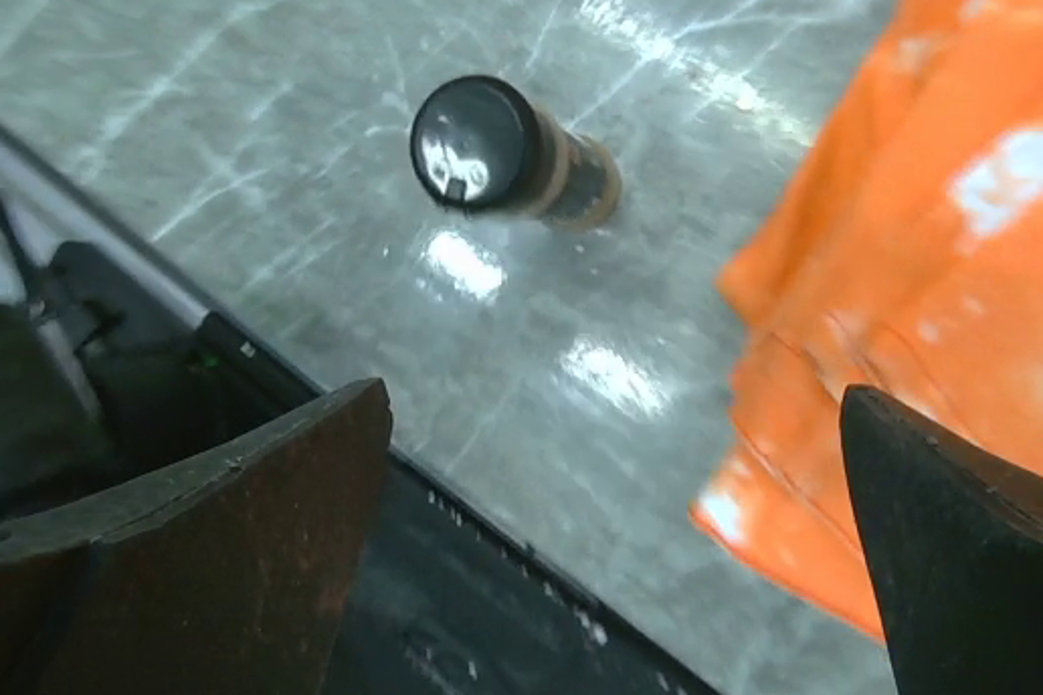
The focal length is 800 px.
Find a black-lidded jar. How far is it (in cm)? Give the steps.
Pixel: (490, 156)
Opposite edges: (507, 213), (525, 99)
Span in pixels = √((525 − 507)² + (213 − 99)²) = 115 px
Real span ≈ 3.3 cm
Depth = focal length × real span / span in pixels = 800 × 3.3 / 115 = 23.0 cm
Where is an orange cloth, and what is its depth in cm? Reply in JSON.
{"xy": [1015, 239], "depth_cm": 26.8}
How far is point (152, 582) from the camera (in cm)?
8.0
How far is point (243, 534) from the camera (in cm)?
9.8
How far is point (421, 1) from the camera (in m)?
0.348
